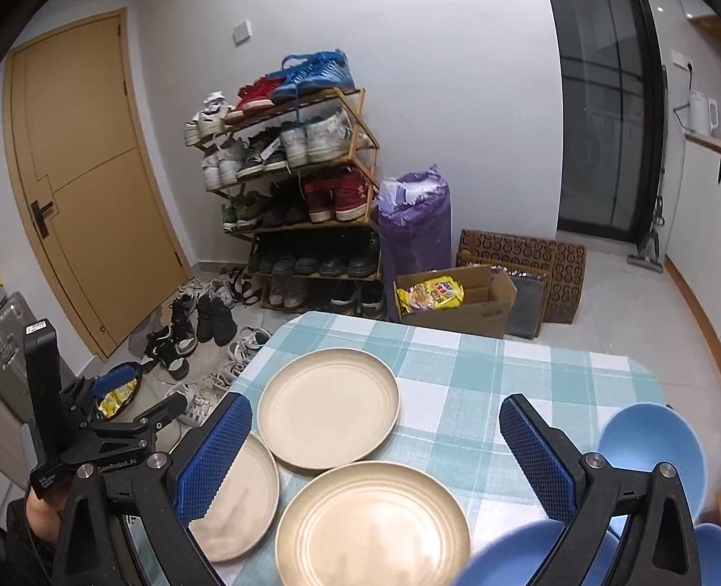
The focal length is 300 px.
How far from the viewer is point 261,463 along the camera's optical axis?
1.081 ft

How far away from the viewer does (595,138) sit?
108.0cm

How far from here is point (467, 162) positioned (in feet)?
3.049

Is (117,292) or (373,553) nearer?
(373,553)

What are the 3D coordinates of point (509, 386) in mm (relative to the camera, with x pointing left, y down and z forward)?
(-207, 128, 368)

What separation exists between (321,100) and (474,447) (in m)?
1.138

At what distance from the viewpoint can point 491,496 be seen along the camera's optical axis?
252 mm

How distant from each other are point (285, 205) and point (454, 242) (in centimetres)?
65.9

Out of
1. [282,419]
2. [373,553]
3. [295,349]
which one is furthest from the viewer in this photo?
[295,349]

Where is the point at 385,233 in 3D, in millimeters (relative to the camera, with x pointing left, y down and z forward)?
(-73, -174, 878)

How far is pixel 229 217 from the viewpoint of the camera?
1134 millimetres

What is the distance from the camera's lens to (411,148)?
3.197 ft

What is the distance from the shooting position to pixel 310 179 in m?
0.940

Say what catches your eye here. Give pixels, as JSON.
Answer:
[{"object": "bowl", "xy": [656, 443]}]

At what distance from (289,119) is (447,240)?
0.785 meters

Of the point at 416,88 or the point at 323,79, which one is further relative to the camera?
the point at 416,88

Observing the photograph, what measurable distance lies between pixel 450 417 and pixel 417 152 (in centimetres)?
91.2

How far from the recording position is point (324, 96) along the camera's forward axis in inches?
28.75
